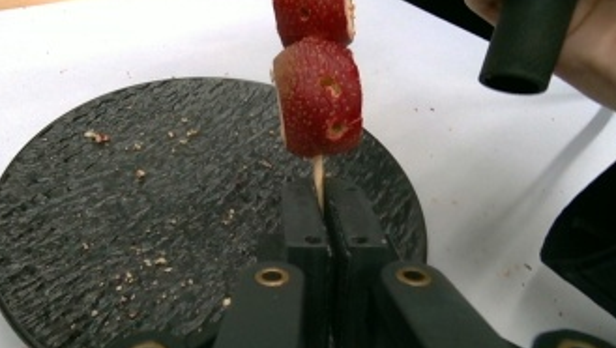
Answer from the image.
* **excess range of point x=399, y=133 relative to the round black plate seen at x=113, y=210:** 4.6 inches.
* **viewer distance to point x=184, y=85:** 10.5 inches.
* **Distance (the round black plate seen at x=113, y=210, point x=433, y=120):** 9.8 inches.
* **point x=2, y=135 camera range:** 9.0 inches.
